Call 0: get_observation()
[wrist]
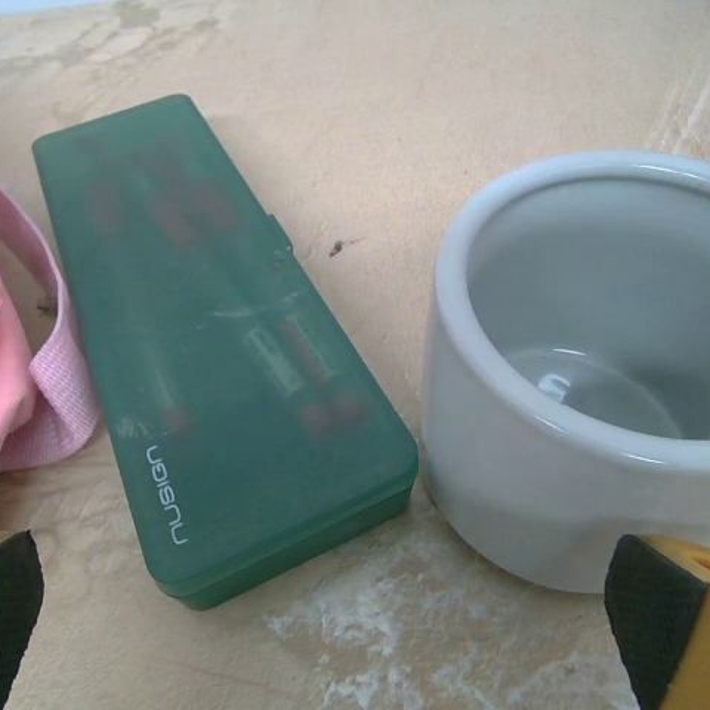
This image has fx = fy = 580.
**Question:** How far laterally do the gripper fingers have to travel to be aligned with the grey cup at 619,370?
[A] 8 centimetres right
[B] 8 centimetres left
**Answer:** [A]

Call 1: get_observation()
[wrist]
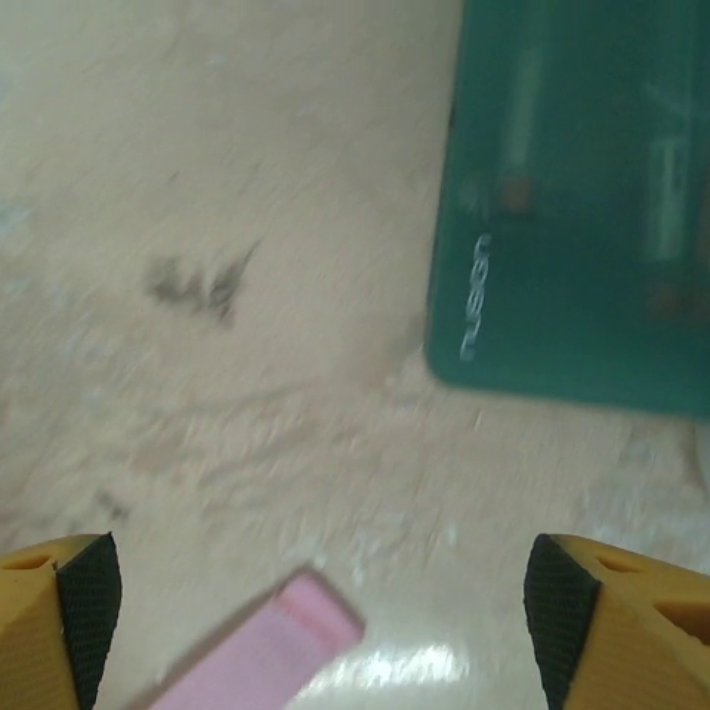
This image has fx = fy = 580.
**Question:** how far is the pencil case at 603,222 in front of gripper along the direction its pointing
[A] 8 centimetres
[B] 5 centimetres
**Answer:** [B]

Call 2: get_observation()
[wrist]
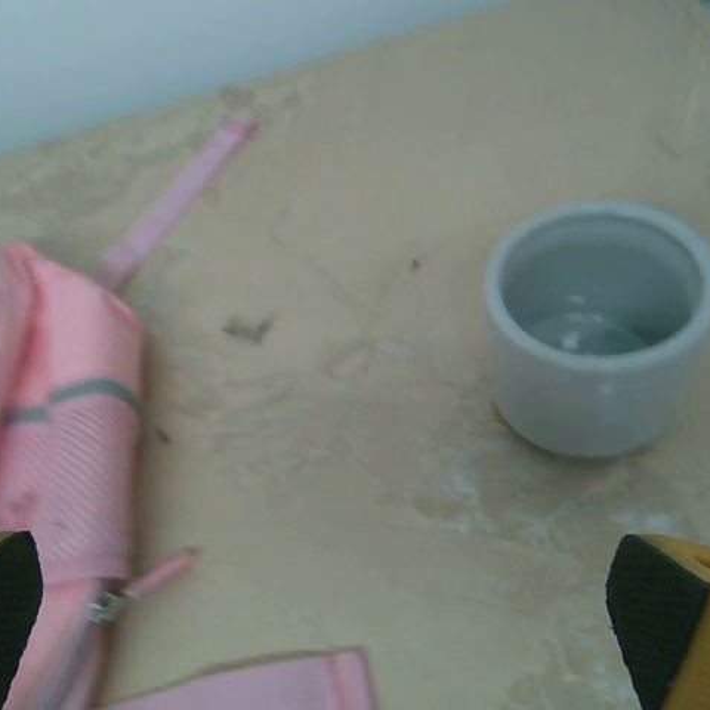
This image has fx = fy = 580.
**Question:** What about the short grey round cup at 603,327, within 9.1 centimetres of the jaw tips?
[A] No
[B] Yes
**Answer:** [A]

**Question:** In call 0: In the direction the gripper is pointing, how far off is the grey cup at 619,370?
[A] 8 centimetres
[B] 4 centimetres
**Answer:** [A]

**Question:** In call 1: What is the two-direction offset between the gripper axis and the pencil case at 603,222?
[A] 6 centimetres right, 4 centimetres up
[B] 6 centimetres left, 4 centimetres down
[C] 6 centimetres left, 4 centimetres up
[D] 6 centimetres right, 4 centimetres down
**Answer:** [A]

